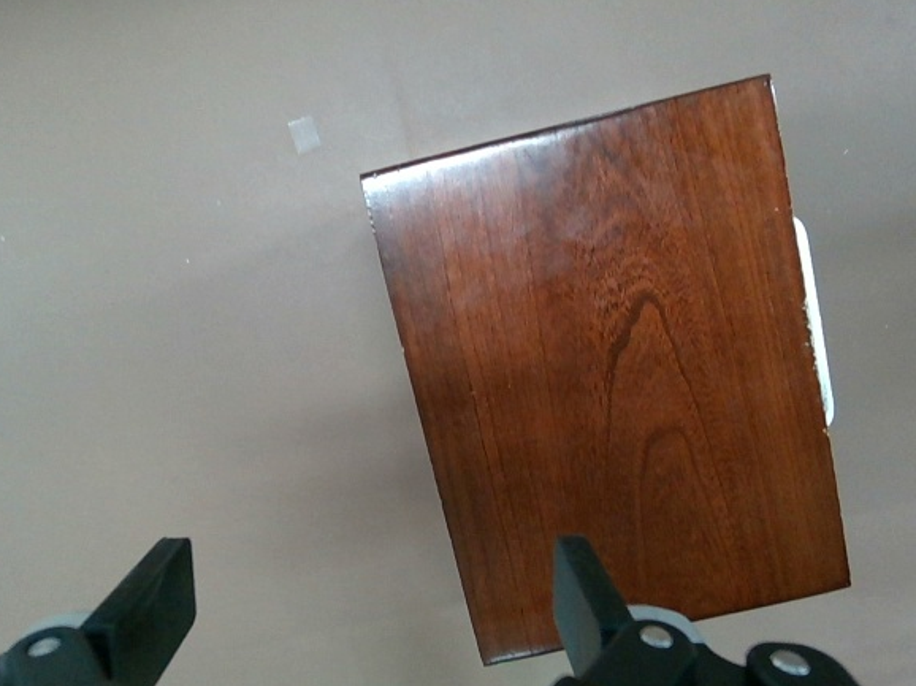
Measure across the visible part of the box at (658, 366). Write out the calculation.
Physical size ~ 26.3 cm
Edge pixels: (422, 425), (820, 327)
Size in pixels = sqrt((820 - 422)**2 + (425 - 327)**2) = 410 px
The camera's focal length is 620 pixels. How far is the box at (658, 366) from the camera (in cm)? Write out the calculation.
Depth = focal length * physical size / size in pixels = 620 * 26.3 / 410 = 39.8 cm
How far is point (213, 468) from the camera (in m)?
0.626
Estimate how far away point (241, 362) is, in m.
0.612
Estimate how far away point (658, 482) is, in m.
0.404
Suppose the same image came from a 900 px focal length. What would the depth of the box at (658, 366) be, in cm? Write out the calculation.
Depth = focal length * physical size / size in pixels = 900 * 26.3 / 410 = 57.7 cm
